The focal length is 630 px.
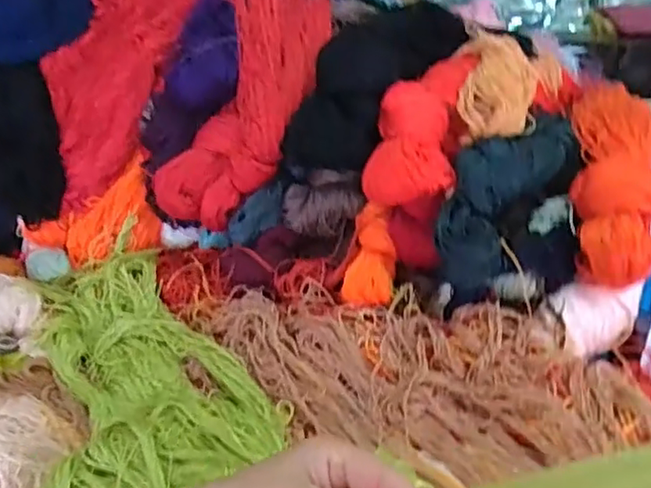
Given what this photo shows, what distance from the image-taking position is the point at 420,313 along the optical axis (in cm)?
59.0

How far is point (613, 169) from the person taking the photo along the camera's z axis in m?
0.573

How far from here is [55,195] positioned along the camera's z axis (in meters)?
0.760

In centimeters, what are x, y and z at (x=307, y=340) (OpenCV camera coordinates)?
(-1.7, 9.2, 59.2)

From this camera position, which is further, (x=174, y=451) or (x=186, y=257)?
(x=186, y=257)

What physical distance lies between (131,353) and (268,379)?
163 mm

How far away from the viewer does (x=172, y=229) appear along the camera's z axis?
736mm

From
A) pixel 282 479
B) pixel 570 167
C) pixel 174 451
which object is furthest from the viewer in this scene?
pixel 570 167

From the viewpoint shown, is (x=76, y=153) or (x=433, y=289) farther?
(x=76, y=153)

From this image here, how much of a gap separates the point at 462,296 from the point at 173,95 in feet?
1.209

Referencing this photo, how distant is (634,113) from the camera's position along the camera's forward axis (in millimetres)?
648

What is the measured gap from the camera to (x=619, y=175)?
56.7 centimetres

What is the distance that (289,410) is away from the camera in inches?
22.34

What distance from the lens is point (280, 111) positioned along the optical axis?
63.6cm

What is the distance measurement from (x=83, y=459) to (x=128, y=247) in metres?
0.285

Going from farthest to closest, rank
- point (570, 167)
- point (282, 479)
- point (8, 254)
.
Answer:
point (8, 254) > point (570, 167) > point (282, 479)

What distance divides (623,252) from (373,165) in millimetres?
227

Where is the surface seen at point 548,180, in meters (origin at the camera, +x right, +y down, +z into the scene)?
(0.209, -0.060, 0.592)

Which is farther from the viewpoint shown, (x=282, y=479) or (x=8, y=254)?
(x=8, y=254)

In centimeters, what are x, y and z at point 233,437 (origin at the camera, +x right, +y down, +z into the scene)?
(-7.9, 16.7, 53.8)

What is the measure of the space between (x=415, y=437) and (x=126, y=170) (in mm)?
450

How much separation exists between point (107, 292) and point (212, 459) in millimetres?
255

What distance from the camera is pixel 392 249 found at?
24.12 inches
